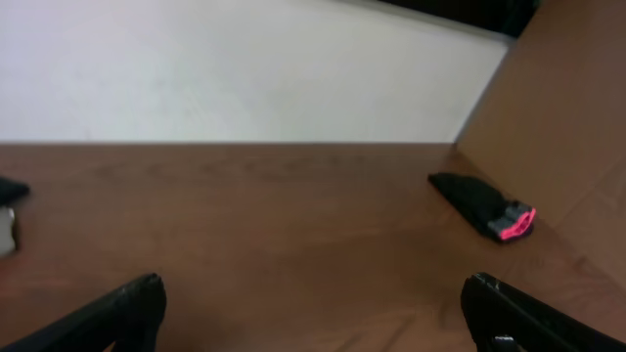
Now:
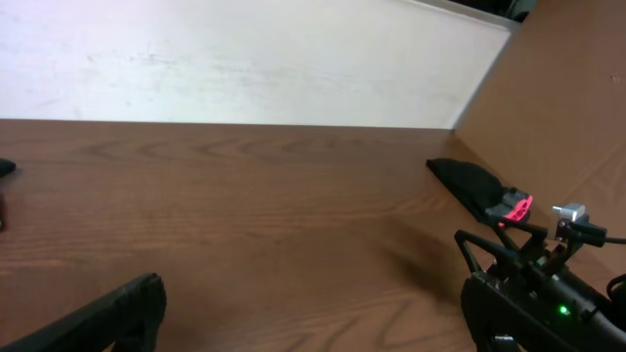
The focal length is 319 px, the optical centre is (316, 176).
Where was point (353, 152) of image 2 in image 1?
[355, 167]
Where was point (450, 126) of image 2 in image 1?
[451, 140]
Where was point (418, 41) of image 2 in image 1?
[416, 59]
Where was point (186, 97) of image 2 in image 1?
[191, 118]
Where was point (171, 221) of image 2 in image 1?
[176, 240]
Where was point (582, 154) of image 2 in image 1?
[584, 165]
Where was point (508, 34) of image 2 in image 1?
[505, 49]
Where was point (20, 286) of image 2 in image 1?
[30, 306]
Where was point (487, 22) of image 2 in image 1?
[484, 39]
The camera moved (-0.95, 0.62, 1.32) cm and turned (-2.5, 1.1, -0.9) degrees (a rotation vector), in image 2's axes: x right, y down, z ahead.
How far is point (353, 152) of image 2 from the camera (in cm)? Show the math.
Same point in image 1: (355, 167)
Lens distortion: small
Without the rotation = (355, 167) rotated by (2.5, -1.1, 0.9) degrees = (349, 154)
Shift in x = 349 - 353 = -4 px, too small to triangulate
Estimated depth ~ 84.9 cm
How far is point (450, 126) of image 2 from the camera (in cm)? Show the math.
Same point in image 1: (451, 140)
Lens distortion: small
Without the rotation = (451, 140) rotated by (2.5, -1.1, 0.9) degrees = (445, 128)
Shift in x = 445 - 450 = -5 px, too small to triangulate
Estimated depth ~ 115.6 cm
